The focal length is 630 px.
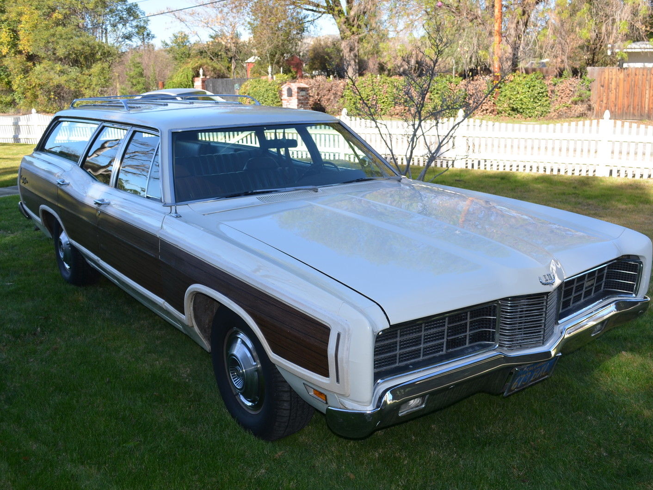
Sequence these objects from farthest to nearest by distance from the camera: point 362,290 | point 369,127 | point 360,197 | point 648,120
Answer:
point 648,120, point 369,127, point 360,197, point 362,290

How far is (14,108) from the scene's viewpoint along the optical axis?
35923 millimetres

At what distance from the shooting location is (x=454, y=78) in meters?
25.2

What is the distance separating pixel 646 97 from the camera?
2362 cm

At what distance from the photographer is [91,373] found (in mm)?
4159

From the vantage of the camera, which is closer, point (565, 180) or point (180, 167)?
point (180, 167)

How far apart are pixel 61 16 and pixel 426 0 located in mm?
19486

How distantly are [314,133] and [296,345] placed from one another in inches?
94.3

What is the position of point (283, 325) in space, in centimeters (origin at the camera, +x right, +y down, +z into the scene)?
(-19, 36, 279)

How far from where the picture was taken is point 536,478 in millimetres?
3002

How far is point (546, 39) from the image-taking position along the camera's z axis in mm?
24164

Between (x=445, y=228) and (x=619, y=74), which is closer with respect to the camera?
(x=445, y=228)

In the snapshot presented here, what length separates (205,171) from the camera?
4.10 m

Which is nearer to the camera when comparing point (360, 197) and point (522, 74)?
point (360, 197)

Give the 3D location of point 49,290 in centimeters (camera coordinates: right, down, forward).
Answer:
(-248, 41, 576)

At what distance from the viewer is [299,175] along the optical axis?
4.38 metres

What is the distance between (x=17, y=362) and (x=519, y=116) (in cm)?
2330

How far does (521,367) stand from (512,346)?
0.12 m

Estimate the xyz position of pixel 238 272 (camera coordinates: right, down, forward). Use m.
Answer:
(-0.43, 0.13, 3.07)

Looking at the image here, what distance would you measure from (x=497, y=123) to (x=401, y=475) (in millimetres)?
10660

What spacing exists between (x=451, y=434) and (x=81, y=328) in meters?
2.99

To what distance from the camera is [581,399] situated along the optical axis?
3.71m

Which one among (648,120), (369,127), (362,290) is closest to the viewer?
(362,290)
